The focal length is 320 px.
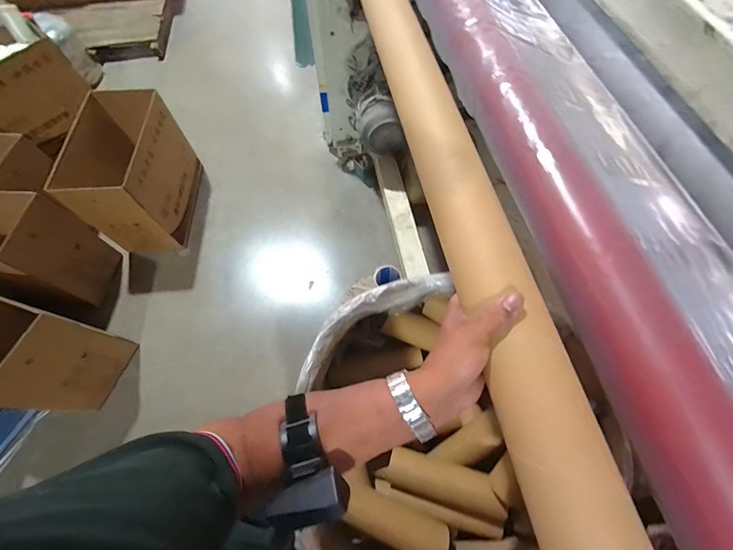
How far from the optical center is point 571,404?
0.951 ft

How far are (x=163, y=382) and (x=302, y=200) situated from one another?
3.392 feet

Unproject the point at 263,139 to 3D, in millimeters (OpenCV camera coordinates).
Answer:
(-656, -861, 2043)

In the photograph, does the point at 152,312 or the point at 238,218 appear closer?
the point at 152,312

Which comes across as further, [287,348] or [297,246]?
[297,246]

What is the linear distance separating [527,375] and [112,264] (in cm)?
185.0

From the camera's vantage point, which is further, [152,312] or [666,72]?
[152,312]

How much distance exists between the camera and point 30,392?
1053 millimetres

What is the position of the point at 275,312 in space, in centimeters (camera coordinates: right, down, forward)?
(-42.1, 17.5, 148.0)

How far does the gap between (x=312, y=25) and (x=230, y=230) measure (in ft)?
3.089

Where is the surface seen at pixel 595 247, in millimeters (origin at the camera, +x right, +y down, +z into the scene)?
(261, -31, 365)

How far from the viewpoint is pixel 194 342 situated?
1403 millimetres

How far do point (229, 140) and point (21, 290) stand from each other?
119.5cm

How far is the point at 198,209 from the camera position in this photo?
170.5 centimetres

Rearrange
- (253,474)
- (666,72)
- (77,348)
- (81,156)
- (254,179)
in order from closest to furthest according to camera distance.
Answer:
1. (253,474)
2. (666,72)
3. (77,348)
4. (81,156)
5. (254,179)

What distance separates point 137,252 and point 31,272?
0.372 metres

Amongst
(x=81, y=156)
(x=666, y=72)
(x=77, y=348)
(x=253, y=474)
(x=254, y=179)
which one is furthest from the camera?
(x=254, y=179)

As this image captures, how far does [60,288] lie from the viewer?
4.693 feet

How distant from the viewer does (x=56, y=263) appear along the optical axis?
1.369m

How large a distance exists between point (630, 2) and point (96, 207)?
178.4 cm

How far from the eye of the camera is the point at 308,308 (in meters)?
1.498

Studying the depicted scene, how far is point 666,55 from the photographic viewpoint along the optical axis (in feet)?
1.536

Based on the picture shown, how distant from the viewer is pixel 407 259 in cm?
136.0
